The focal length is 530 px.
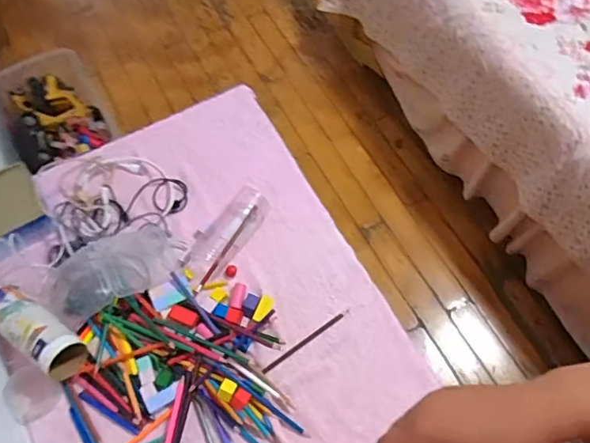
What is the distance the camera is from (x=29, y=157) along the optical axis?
1.35 m

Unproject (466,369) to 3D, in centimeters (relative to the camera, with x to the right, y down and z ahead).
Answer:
(41.2, 35.5, 124.6)

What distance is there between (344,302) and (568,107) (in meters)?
0.63

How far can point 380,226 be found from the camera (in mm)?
1435

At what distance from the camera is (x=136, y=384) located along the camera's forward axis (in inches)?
30.07

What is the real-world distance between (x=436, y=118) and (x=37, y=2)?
1.35 metres

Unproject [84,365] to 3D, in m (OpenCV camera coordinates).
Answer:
(-0.307, 0.210, 0.766)

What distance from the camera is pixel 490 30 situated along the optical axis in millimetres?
1142

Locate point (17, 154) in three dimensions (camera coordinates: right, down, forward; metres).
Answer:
(-0.706, -0.169, 1.364)

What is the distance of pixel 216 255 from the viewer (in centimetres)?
84.2

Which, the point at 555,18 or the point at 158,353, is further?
the point at 555,18

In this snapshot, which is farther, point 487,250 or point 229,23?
point 229,23

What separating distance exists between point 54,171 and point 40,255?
158 mm

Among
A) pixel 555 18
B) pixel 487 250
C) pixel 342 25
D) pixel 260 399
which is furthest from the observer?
pixel 342 25

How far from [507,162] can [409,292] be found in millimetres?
407

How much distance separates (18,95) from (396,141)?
104.7cm

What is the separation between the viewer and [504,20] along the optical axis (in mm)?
1157

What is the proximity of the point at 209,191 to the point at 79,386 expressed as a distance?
369mm

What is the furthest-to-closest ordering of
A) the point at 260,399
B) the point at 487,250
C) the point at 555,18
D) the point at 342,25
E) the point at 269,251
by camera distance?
the point at 342,25, the point at 487,250, the point at 555,18, the point at 269,251, the point at 260,399

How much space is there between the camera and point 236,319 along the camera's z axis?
0.80m

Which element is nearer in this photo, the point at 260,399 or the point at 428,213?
the point at 260,399

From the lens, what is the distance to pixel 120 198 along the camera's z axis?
0.93 m

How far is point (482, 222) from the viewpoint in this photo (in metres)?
1.36
